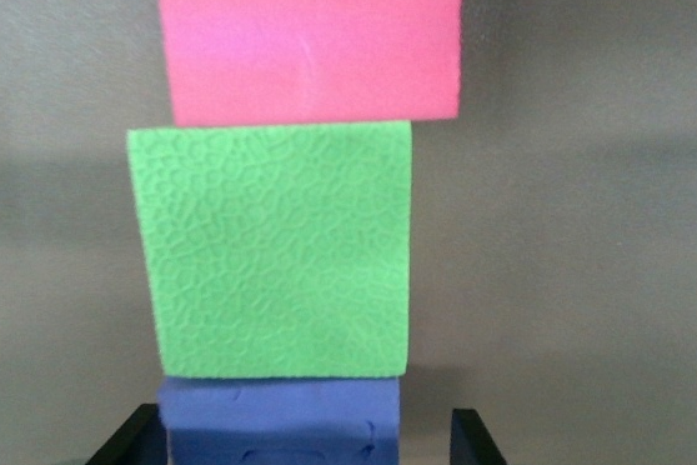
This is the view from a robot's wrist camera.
Question: If a level laser beam moves downward across the image from its top, which of the green block at pixel <276, 225> or the purple block at pixel <287, 461> does it cross first?
[1] the purple block
[2] the green block
Answer: [2]

Question: In pixel coordinates where y counts downward from the top row, which of the green block at pixel <276, 225> or the purple block at pixel <287, 461> has the larger y value?
[1] the purple block
[2] the green block
Answer: [1]

